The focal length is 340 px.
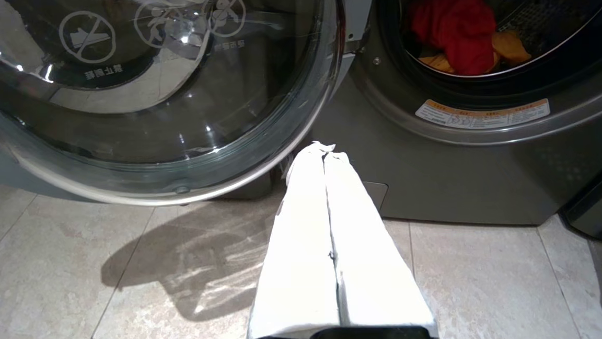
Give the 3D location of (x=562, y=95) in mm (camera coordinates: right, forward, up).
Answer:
(476, 633, 134)

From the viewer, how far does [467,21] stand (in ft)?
2.431

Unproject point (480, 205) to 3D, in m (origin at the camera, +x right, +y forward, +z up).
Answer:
(0.430, 0.822, -0.088)

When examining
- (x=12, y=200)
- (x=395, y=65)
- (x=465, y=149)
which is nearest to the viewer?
(x=395, y=65)

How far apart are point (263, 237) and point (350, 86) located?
0.433 m

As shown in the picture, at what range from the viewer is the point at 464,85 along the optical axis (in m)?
0.682

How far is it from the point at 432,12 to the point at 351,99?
1.000 feet

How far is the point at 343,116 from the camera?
26.06 inches

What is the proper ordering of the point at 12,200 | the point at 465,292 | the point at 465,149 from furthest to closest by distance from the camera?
the point at 12,200
the point at 465,292
the point at 465,149

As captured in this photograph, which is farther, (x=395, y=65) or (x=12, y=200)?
(x=12, y=200)

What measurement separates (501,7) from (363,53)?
45.5 centimetres

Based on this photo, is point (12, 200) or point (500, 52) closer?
point (500, 52)

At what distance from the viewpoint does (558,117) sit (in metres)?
0.652

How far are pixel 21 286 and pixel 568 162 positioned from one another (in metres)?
1.214

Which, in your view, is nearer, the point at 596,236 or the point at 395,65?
the point at 395,65

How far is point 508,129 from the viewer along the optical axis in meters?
0.677

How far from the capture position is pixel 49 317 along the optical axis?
2.262 ft

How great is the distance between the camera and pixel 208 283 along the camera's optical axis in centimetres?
75.8

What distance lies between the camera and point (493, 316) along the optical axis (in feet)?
2.417

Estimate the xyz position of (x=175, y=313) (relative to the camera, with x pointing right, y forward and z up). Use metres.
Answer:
(-0.271, 0.709, -0.309)

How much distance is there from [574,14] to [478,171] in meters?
0.350

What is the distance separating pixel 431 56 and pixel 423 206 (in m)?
0.350

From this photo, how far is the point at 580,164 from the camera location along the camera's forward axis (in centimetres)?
71.4
